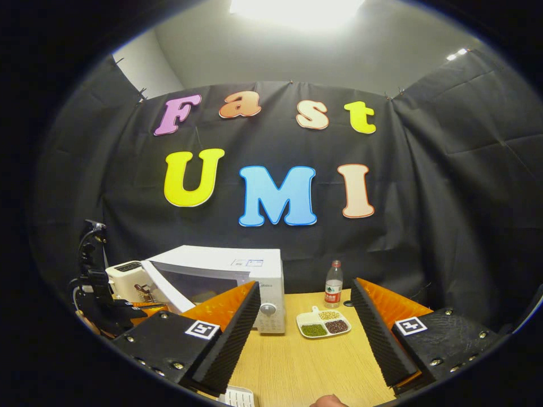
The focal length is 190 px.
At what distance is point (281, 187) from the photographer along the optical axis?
78.6 cm

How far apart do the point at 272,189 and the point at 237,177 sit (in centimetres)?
16.7

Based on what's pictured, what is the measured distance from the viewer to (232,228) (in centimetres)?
76.8

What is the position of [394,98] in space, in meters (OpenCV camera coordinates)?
(0.782, -0.833, 0.817)

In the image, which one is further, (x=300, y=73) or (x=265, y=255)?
(x=300, y=73)

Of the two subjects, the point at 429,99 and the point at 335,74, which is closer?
the point at 429,99

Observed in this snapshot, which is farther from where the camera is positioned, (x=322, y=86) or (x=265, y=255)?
(x=322, y=86)

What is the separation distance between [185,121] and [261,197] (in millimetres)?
681

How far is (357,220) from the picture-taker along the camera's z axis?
749 mm

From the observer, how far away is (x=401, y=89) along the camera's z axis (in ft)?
2.42

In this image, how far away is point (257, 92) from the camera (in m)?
0.89

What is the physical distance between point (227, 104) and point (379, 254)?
119.8 cm

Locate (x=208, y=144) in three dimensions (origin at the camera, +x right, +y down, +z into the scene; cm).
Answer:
(-32.4, -32.7, 83.1)

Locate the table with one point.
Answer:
(300, 367)

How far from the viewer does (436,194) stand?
590 mm

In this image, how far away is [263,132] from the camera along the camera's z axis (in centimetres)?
83.5

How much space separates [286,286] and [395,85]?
1.77 m

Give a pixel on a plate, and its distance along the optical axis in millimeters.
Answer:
[323, 325], 410 millimeters

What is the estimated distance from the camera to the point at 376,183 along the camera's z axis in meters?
0.77
